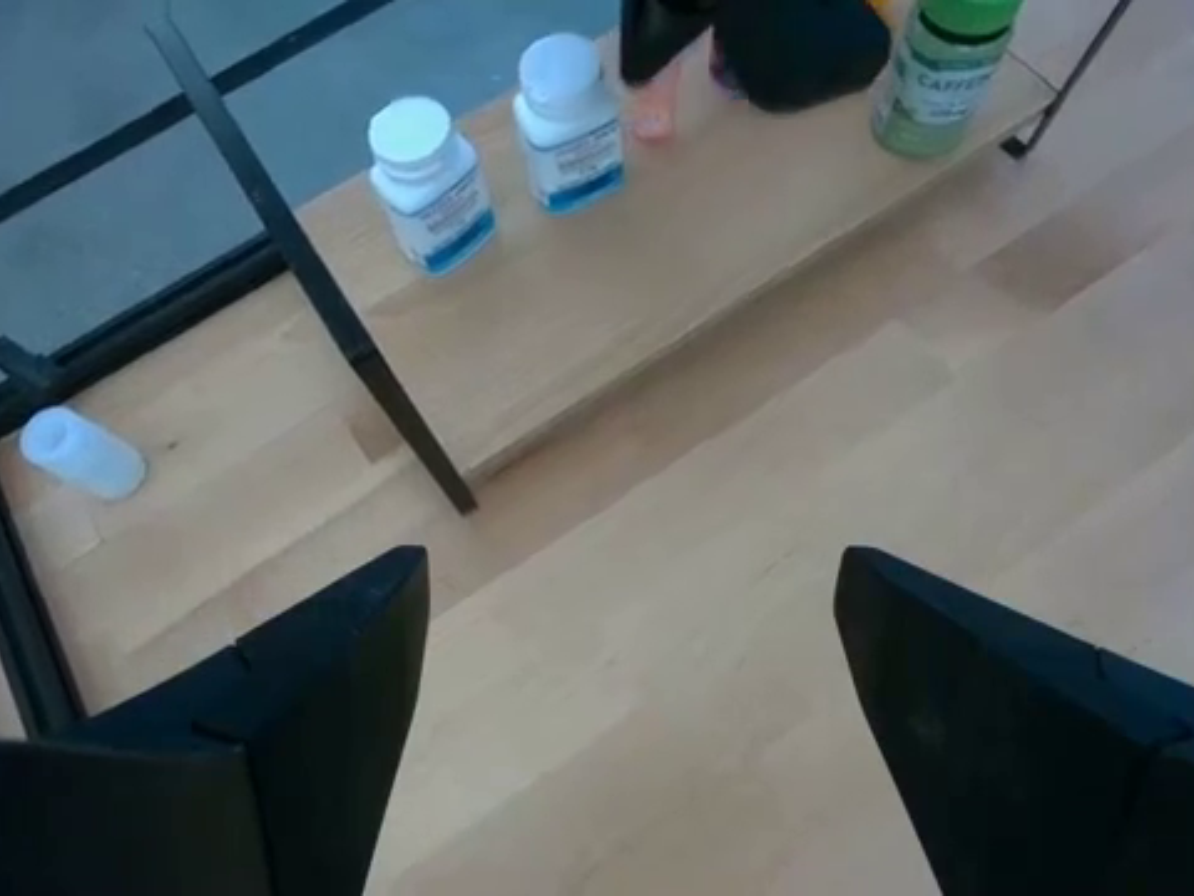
Query: Bucketing x into two bins where bin 0 is the right half, which does the white bottle at pixel column 65, row 444 fall in, column 0 or column 1?
Result: column 1
Query: A curtain is lowered over the photo from its top edge. Which of the white bottle at pixel column 65, row 444 or the small whitish medicine bottle at pixel column 426, row 175 gets covered first?
Result: the small whitish medicine bottle
Query: The arm sets a ruler down so it separates the white bottle at pixel column 65, row 444 from the small whitish medicine bottle at pixel column 426, row 175. Which side of the ruler is the white bottle at pixel column 65, row 444 on in the image, right or left?
Result: left
